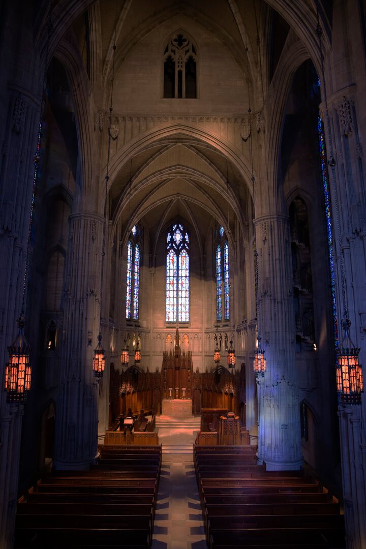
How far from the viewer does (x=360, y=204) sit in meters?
9.05

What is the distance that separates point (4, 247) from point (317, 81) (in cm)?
1581

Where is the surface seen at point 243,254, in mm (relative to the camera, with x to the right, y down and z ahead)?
(4271, -1376, 27875)

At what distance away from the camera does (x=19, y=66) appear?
954cm

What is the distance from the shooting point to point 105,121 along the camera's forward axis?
1956cm

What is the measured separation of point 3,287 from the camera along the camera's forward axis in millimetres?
8570

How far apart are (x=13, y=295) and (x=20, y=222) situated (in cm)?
168

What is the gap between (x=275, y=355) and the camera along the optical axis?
16719mm

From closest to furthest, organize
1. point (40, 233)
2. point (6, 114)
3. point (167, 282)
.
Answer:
point (6, 114) → point (40, 233) → point (167, 282)

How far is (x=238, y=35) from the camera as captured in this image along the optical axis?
19734 mm

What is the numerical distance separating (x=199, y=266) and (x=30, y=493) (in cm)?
2620

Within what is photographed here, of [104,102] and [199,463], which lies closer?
[199,463]

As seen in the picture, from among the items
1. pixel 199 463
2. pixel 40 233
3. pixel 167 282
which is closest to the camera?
pixel 199 463

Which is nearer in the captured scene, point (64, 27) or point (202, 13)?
point (64, 27)

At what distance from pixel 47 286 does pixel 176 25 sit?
15092mm

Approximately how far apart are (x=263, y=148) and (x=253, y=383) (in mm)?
13484

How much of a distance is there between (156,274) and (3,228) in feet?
88.1

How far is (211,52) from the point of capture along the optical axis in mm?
20594

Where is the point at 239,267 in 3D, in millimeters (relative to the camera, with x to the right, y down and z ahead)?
(4055, -532, 28625)

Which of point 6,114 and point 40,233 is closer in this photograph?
point 6,114

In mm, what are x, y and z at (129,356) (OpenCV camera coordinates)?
(-4231, 6477, 31281)

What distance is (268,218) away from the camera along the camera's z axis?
1783cm

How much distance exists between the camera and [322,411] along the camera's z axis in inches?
688
